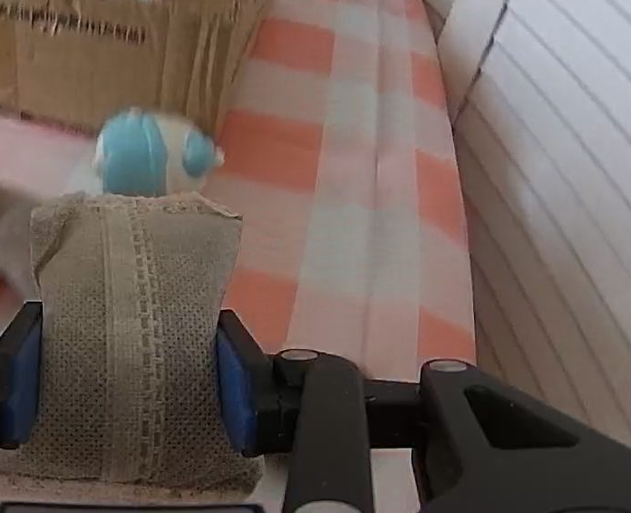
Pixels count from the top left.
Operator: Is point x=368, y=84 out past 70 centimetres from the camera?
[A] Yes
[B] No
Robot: B
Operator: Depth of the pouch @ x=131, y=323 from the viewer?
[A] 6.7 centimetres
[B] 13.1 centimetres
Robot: B
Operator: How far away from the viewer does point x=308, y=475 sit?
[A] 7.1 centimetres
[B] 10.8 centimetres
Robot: A
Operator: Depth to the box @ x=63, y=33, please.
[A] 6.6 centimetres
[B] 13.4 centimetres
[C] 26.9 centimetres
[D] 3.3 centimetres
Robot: C
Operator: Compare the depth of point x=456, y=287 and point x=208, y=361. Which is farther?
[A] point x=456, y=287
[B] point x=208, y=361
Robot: A
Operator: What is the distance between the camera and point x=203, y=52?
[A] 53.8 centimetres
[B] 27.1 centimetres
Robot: B
